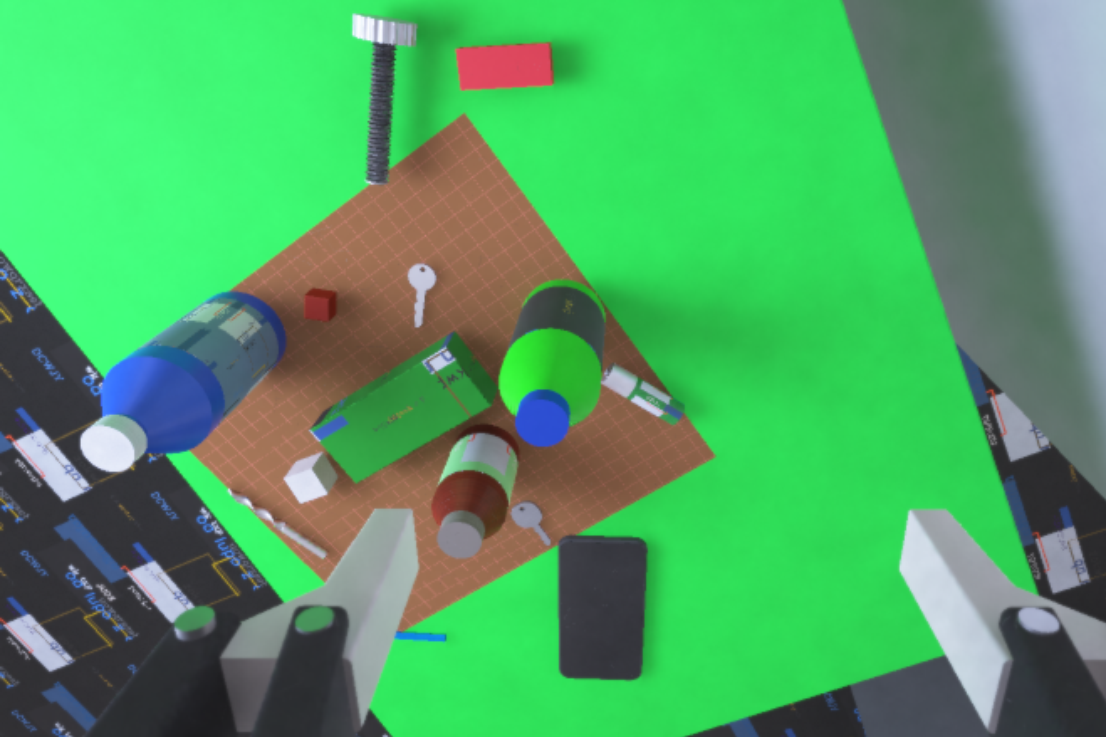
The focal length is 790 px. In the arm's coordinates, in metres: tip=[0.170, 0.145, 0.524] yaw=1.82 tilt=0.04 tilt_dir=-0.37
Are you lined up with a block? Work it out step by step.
Block: at (506, 66)
Where the gripper would land: (636, 131)
Offset right in the picture ≈ -0.083 m
Offset up in the picture ≈ 0.043 m
Picture right, in the arm's axes = (cos(yaw), sin(yaw)) = (cos(1.82), sin(1.82)) = (-0.247, 0.969)
Picture up, in the arm's axes = (-sin(yaw), cos(yaw)) = (-0.969, -0.247)
Move = offset right * picture right + offset up * picture up = -0.083 * (-0.247, 0.969) + 0.043 * (-0.969, -0.247) = (-0.021, -0.091) m
Goal = tip + move = (0.170, 0.145) + (-0.021, -0.091) = (0.149, 0.054) m
Length of the move = sqrt((-0.021)^2 + (-0.091)^2) = 0.093 m
Lined up (within 0.02 m)? 0.093 >= 0.02, so no
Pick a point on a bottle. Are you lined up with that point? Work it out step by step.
Bottle: at (554, 361)
Where the gripper would land: (636, 131)
Offset right in the picture ≈ -0.048 m
Offset up in the picture ≈ -0.113 m
Picture right, in the arm's axes = (cos(yaw), sin(yaw)) = (cos(1.82), sin(1.82)) = (-0.247, 0.969)
Picture up, in the arm's axes = (-sin(yaw), cos(yaw)) = (-0.969, -0.247)
Move = offset right * picture right + offset up * picture up = -0.048 * (-0.247, 0.969) + (-0.113) * (-0.969, -0.247) = (0.121, -0.019) m
Goal = tip + move = (0.170, 0.145) + (0.121, -0.019) = (0.291, 0.126) m
Length of the move = sqrt(0.121^2 + (-0.019)^2) = 0.122 m
Lined up (within 0.02 m)? 0.122 >= 0.02, so no
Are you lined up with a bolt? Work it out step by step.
Bolt: at (381, 86)
Where the gripper would land: (636, 131)
Offset right in the picture ≈ -0.161 m
Offset up in the picture ≈ 0.032 m
Picture right, in the arm's axes = (cos(yaw), sin(yaw)) = (cos(1.82), sin(1.82)) = (-0.247, 0.969)
Picture up, in the arm's axes = (-sin(yaw), cos(yaw)) = (-0.969, -0.247)
Move = offset right * picture right + offset up * picture up = -0.161 * (-0.247, 0.969) + 0.032 * (-0.969, -0.247) = (0.009, -0.164) m
Goal = tip + move = (0.170, 0.145) + (0.009, -0.164) = (0.179, -0.019) m
Length of the move = sqrt(0.009^2 + (-0.164)^2) = 0.164 m
Lined up (within 0.02 m)? 0.164 >= 0.02, so no
